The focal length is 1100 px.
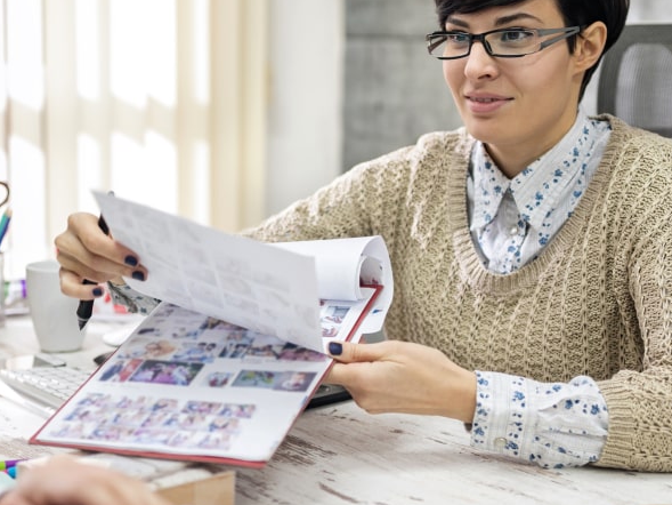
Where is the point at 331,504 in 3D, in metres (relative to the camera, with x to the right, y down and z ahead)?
(0.00, 0.25, 1.10)

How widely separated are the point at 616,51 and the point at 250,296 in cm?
93

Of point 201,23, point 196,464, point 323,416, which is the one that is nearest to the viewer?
point 196,464

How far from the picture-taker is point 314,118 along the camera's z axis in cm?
365

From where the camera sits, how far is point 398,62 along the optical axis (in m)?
3.43

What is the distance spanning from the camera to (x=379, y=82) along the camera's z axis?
3510 millimetres

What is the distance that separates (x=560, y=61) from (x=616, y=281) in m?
0.33

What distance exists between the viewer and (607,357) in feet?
4.91

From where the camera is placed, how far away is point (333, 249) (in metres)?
1.31

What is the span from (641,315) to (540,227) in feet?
0.72

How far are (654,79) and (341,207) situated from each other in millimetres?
542

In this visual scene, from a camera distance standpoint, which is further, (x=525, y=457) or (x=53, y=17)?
(x=53, y=17)

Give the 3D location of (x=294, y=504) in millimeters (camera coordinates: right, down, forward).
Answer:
(-41, 251, 1103)

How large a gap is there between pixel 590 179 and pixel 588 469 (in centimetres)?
46

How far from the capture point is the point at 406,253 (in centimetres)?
171

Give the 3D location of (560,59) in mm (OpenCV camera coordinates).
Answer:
(316, -270, 1543)

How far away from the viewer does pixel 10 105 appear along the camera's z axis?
115 inches

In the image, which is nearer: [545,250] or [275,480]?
[275,480]

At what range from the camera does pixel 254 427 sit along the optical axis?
3.72ft

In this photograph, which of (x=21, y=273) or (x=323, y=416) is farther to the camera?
(x=21, y=273)

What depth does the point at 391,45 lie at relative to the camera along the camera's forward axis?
3.46m

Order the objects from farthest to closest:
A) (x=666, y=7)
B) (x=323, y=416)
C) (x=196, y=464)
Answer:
(x=666, y=7)
(x=323, y=416)
(x=196, y=464)

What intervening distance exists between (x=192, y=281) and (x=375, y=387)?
0.23 m
